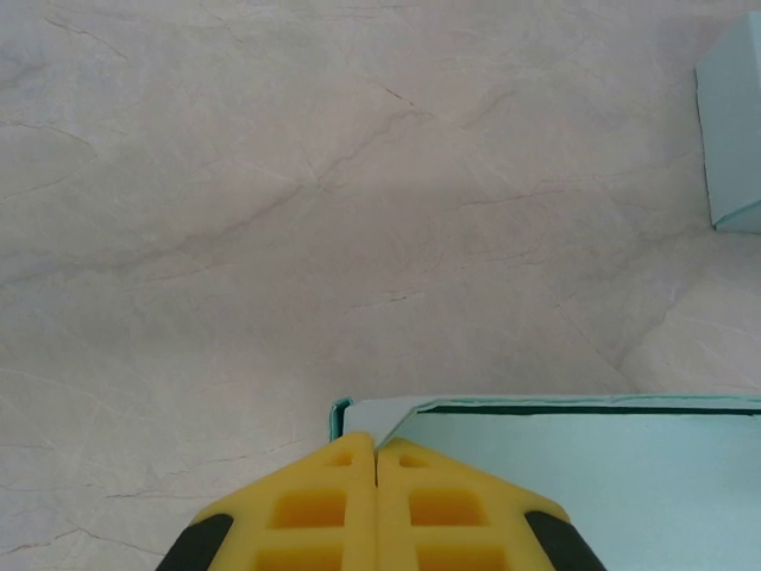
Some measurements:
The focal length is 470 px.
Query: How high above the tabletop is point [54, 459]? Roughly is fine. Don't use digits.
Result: zero millimetres
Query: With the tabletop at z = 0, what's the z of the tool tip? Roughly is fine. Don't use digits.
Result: one hundred twenty-seven millimetres
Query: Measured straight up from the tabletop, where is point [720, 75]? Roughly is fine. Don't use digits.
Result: eighteen millimetres
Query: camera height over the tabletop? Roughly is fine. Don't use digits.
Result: two hundred twenty-five millimetres
